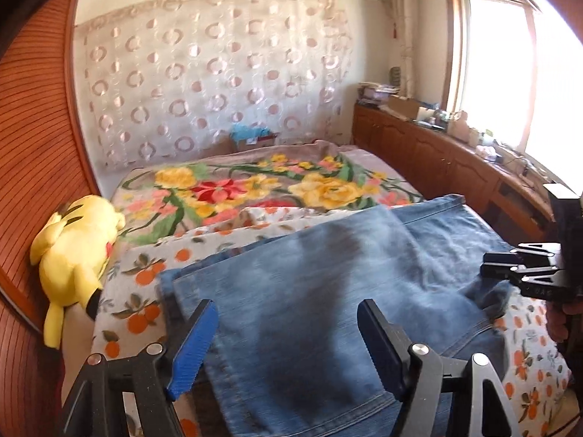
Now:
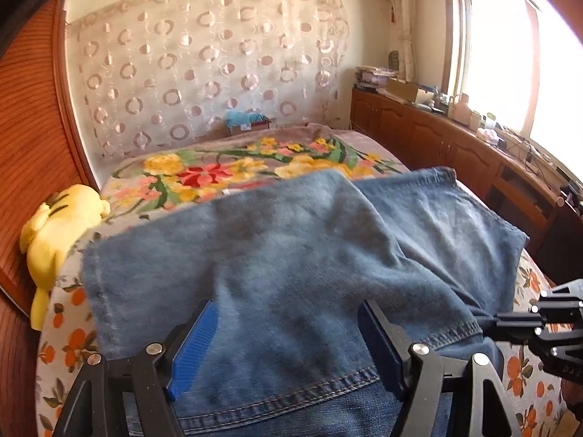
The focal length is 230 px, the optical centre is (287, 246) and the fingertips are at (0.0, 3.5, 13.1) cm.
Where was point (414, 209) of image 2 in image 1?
[435, 233]
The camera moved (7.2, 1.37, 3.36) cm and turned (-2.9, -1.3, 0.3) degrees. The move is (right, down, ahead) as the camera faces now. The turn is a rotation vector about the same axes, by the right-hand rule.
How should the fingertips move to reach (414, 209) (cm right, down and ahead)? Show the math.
In image 1: (435, 233)
Lens distortion: too large to triangulate
Depth by eye: about 25.9 cm
Right of the camera: about 16.3 cm
Down from the camera: about -4.8 cm
Offset = (right, down, depth) - fingertips = (16.3, -4.8, 25.9) - (0.0, 3.5, 13.1) = (16.3, -8.3, 12.8) cm
Between the fingers? no
